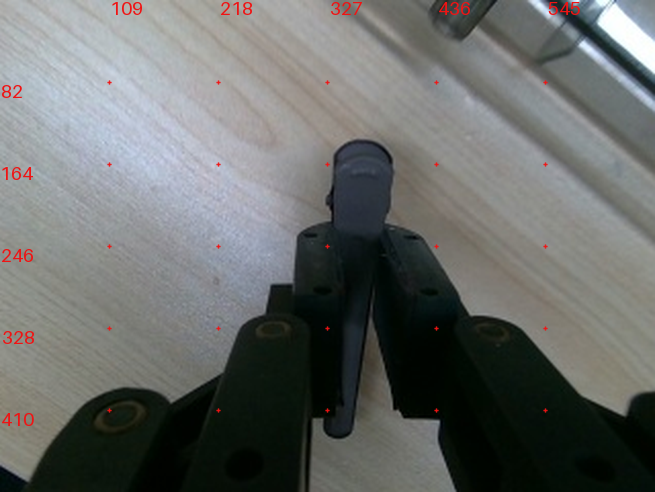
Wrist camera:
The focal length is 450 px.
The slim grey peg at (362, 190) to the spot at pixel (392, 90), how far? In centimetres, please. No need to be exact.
They're about 4 centimetres apart.
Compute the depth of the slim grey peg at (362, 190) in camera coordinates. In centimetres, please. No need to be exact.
9 centimetres, roughly.
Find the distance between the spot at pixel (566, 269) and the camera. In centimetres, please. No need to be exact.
12 centimetres, roughly.
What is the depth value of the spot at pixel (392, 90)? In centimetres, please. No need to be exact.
Close to 11 centimetres.
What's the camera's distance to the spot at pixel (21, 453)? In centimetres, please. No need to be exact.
Its depth is about 14 centimetres.
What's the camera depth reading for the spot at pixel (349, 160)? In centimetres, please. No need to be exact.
That's 8 centimetres.
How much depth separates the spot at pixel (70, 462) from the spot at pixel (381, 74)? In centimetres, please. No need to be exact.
The spot at pixel (381, 74) is farther by 6 centimetres.
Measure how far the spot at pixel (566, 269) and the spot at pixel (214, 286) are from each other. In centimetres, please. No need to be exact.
Roughly 10 centimetres in a straight line.
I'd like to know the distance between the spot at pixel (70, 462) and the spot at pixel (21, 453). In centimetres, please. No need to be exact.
The distance is about 12 centimetres.
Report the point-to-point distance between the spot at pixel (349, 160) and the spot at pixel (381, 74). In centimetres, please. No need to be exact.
~4 centimetres
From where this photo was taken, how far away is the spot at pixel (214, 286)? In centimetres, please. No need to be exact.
The spot at pixel (214, 286) sits about 12 centimetres away.
